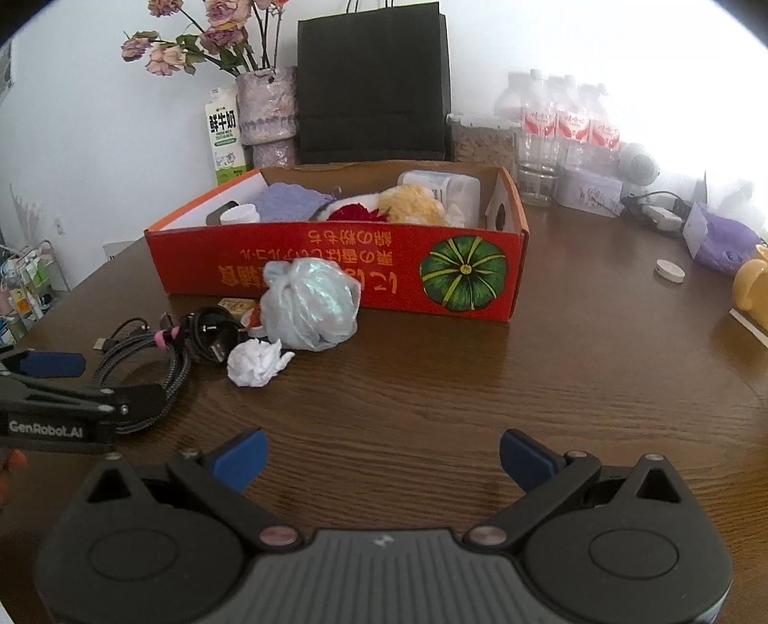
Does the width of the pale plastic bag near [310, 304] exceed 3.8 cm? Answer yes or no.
yes

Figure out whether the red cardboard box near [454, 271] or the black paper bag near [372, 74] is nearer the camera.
The red cardboard box is closest.

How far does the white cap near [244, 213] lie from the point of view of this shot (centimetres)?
That's 31.4 cm.

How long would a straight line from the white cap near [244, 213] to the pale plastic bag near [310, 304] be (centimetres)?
Just about 17.9 cm.

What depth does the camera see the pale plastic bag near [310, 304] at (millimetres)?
Close to 206 mm.

